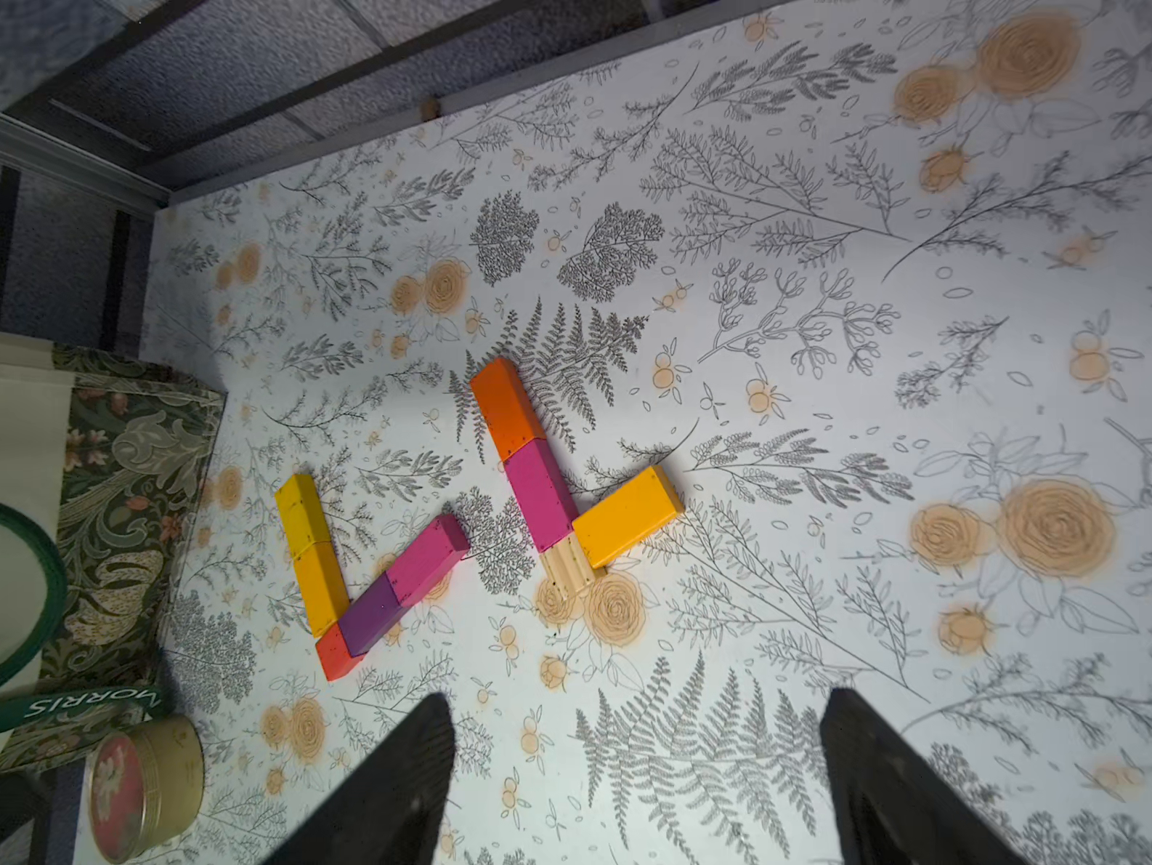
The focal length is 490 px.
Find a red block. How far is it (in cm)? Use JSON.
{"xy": [334, 656], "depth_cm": 36.0}
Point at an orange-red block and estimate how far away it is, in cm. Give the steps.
Location: (513, 425)
Edge pixels: (486, 366), (522, 446)
Apparent size = √((522 - 486)² + (446 - 366)²) = 88 px
Real size ≈ 5.8 cm
Distance = focal length · real size / apparent size = 490 · 5.8 / 88 = 32.3 cm
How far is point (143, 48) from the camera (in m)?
0.394
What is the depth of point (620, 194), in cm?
31.5
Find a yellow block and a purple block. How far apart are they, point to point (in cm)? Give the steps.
Yellow block: pixel (639, 507), depth ≈ 27.3 cm
Purple block: pixel (533, 470), depth ≈ 30.3 cm
Gap in the image plane ≈ 6.8 cm
Depth gap = 30.3 - 27.3 = 3.0 cm
Distance = √(gap in the image plane² + depth gap²) = √(6.8² + 3.0²) = 7.4 cm
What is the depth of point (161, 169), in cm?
54.5
